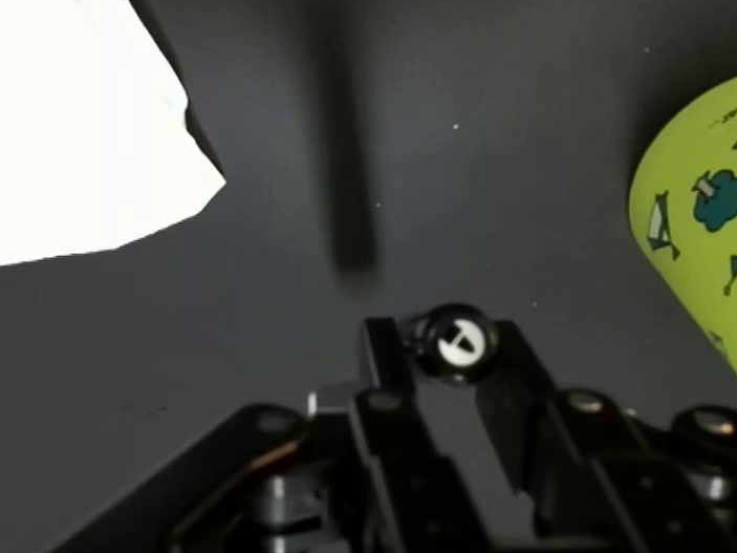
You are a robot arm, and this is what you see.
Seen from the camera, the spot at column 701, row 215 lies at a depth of 250 millimetres.
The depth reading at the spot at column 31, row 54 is 227 millimetres.
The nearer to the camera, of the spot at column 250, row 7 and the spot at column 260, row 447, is the spot at column 260, row 447.
